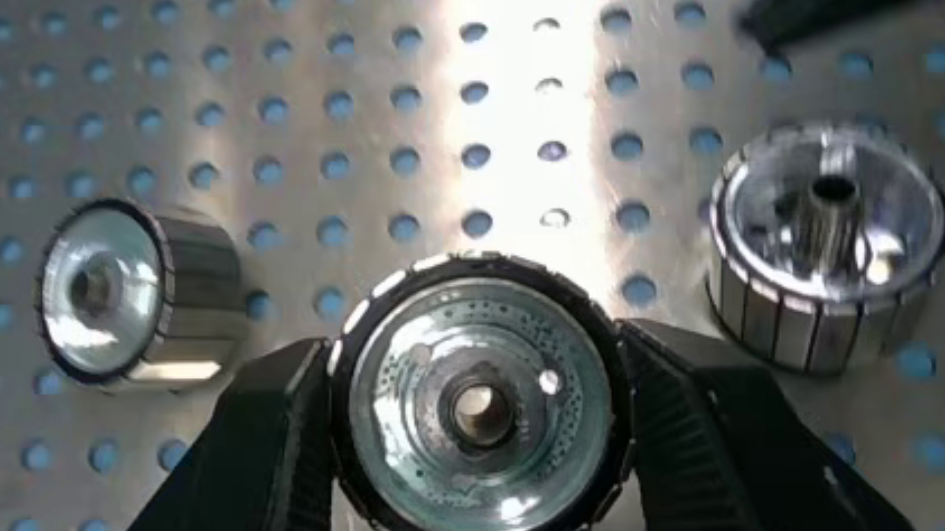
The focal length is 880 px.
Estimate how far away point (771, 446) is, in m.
0.074
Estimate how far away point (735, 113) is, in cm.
17.0
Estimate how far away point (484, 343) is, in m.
0.107
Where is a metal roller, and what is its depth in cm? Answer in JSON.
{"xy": [829, 222], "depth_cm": 13.3}
